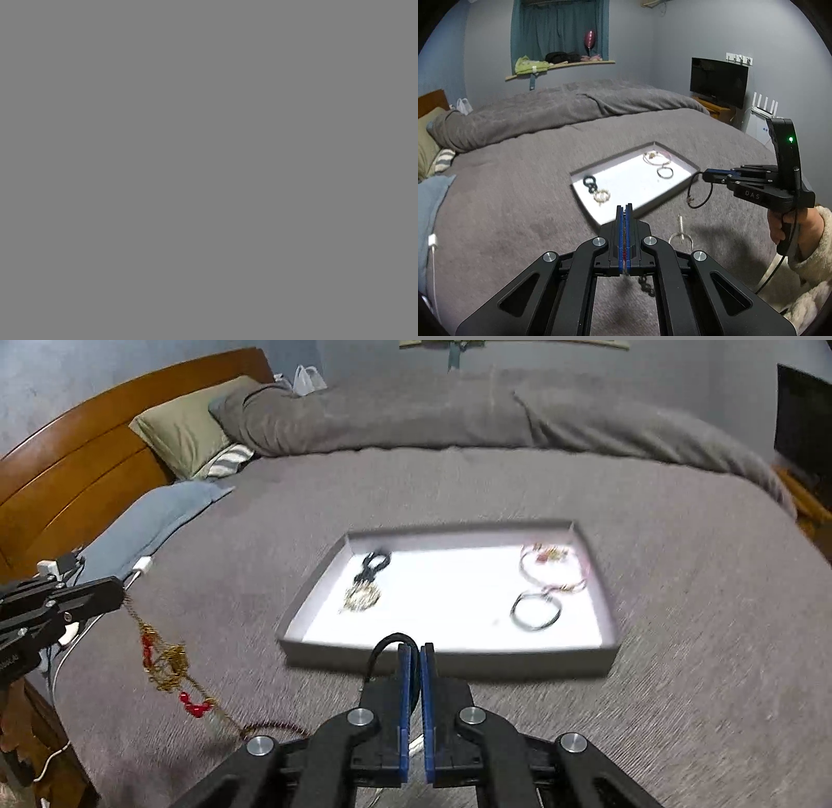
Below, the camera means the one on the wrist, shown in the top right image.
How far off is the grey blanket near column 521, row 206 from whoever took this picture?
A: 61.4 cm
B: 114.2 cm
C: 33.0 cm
C
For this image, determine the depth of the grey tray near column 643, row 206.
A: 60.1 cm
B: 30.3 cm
B
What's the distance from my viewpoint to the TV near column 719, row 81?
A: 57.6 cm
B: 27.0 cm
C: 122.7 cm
C
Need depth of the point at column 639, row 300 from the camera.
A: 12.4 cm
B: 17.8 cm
B
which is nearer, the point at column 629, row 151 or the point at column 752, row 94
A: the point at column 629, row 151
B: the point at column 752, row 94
A
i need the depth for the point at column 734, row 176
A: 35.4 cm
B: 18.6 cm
B
